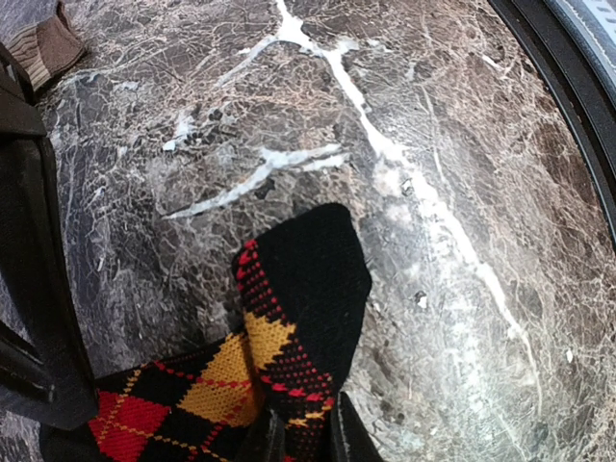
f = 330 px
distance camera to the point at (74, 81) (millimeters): 144
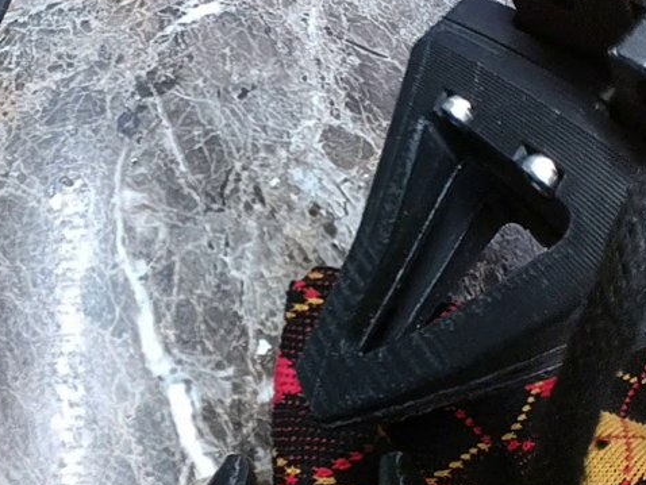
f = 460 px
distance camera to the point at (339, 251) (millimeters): 128
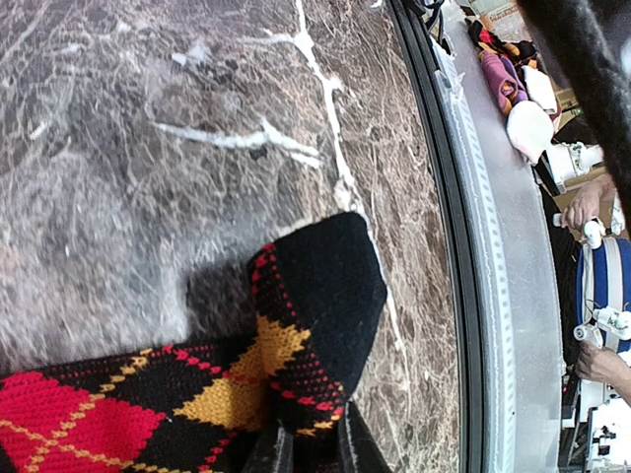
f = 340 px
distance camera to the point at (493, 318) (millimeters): 236
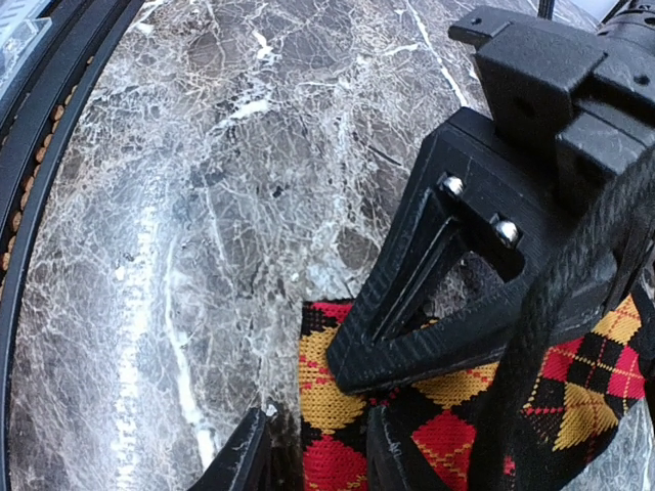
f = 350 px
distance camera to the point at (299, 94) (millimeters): 158
